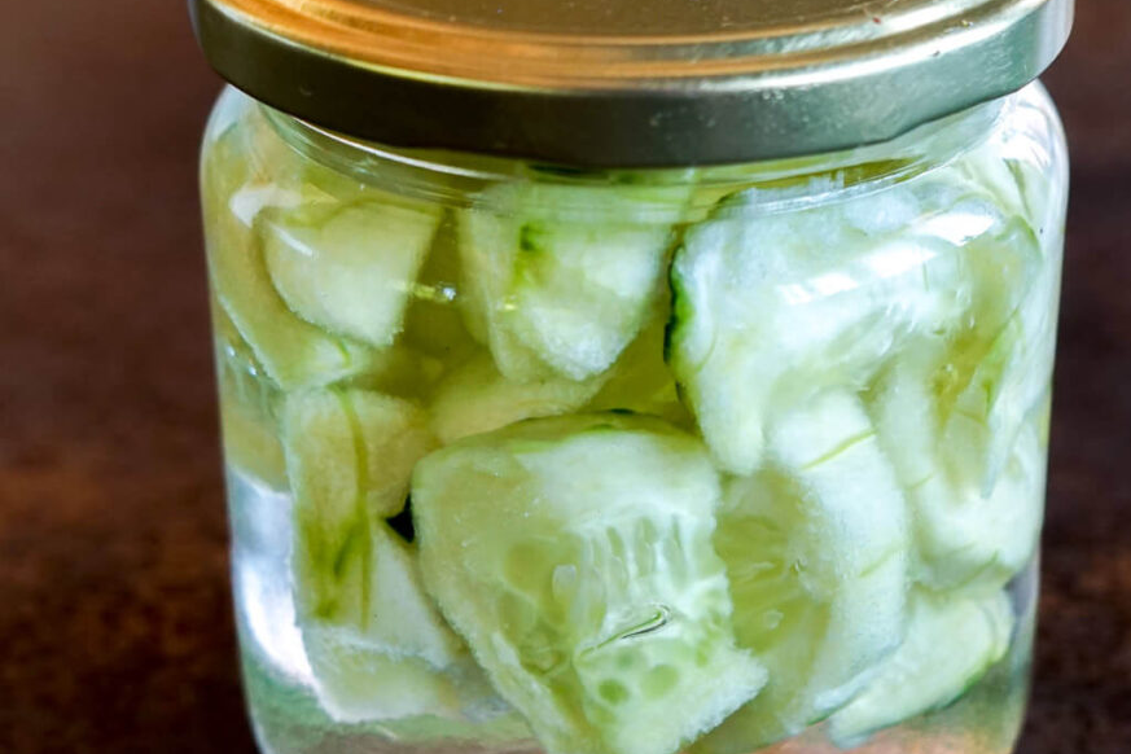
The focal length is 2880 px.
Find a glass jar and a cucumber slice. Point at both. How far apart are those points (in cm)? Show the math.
Glass jar: at (632, 351), depth ≈ 23.2 cm
Cucumber slice: at (587, 584), depth ≈ 23.2 cm
Difference across the image ≈ 1.9 cm
Depth difference = 23.2 - 23.2 = 0.0 cm
Total distance = sqrt(difference across the image^2 + depth difference^2) = sqrt(1.9^2 + 0.0^2) = 1.9 cm
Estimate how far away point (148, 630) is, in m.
0.304
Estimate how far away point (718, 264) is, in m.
0.229
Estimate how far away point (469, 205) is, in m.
0.235
